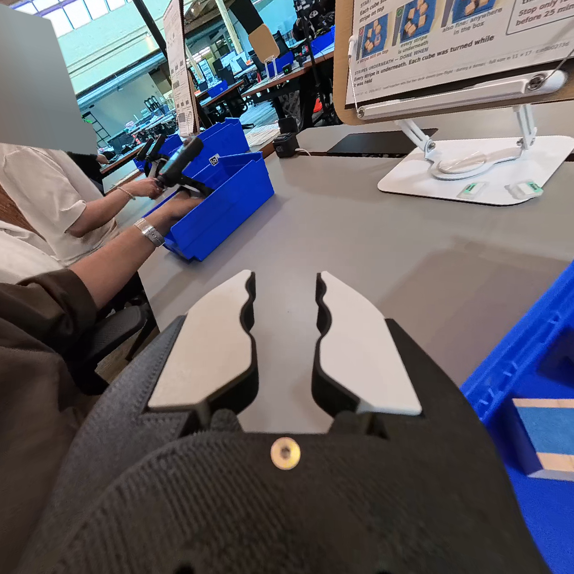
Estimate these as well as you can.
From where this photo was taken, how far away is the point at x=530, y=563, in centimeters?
about 4.1 centimeters

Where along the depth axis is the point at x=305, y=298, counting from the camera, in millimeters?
about 352 millimeters

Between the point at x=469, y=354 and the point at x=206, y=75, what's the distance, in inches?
about 261.0 inches

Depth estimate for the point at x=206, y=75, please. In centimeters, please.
about 488.5 centimeters

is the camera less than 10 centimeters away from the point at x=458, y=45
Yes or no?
no

